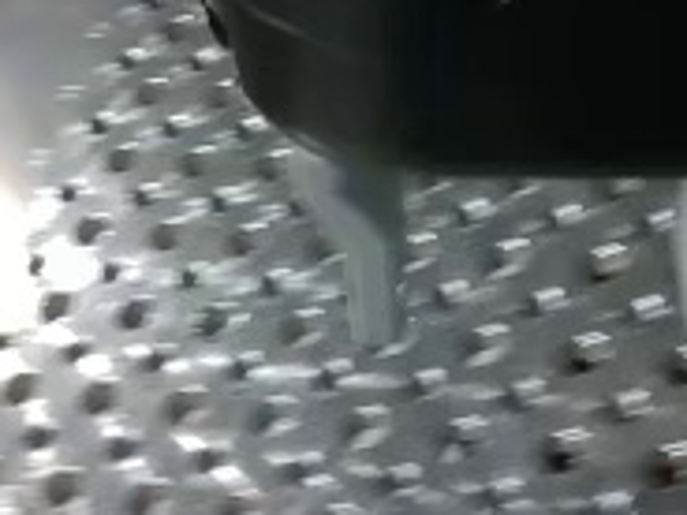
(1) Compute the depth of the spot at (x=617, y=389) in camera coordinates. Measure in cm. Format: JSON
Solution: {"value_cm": 21.2}
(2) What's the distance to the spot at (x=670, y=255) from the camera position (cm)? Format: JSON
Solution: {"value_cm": 22.2}
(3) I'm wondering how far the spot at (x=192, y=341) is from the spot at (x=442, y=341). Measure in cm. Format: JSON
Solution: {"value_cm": 5.7}
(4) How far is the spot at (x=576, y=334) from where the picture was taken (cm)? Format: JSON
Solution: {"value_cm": 22.0}
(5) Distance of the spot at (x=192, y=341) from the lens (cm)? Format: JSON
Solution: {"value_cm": 25.1}
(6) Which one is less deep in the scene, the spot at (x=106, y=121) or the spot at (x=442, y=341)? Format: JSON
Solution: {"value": "spot at (x=442, y=341)"}
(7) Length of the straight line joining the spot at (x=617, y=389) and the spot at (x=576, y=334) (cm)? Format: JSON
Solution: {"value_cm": 1.5}
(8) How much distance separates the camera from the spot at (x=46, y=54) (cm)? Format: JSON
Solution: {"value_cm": 31.1}
